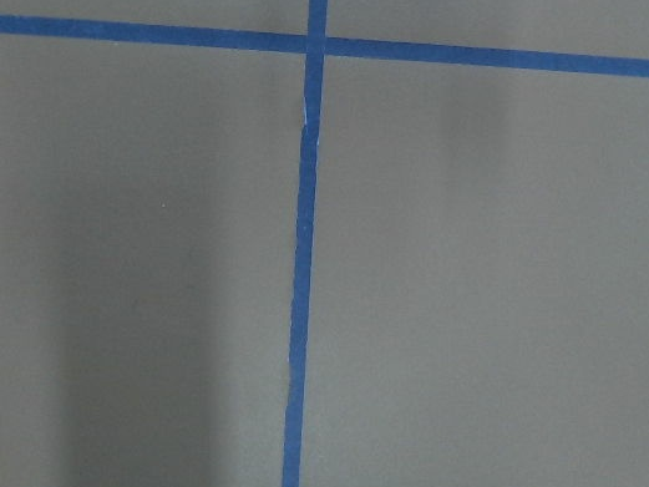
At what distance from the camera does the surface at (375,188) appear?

Maybe 12.5in.

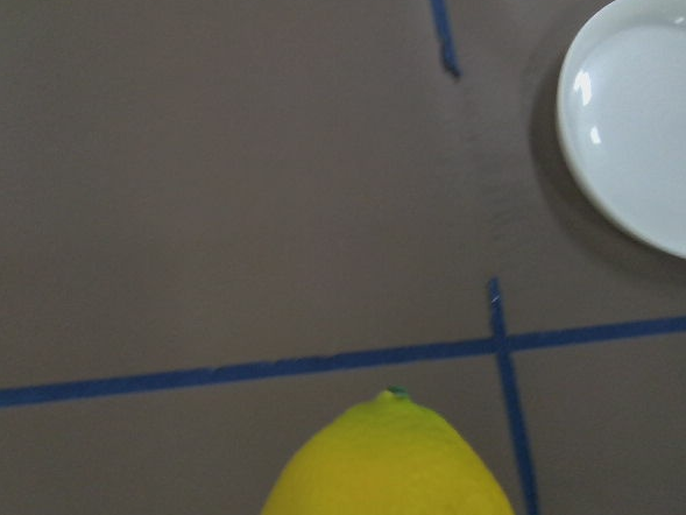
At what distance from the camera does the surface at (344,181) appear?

Maybe 13.0in.

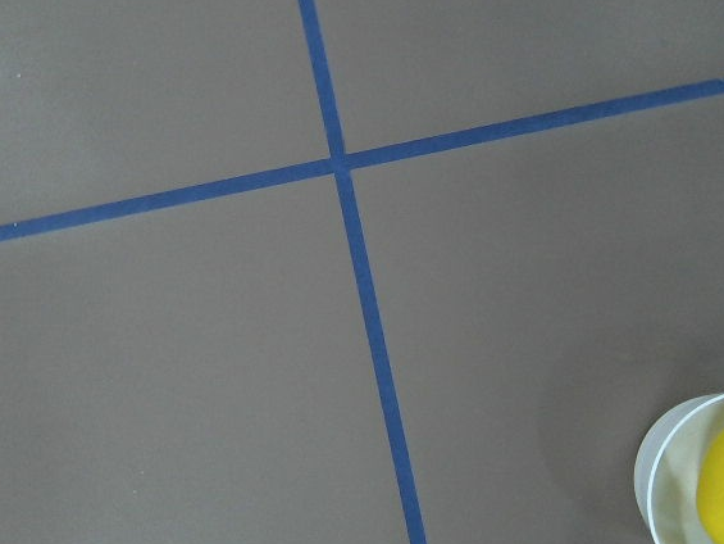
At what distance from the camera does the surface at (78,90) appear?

Maybe 14.6in.

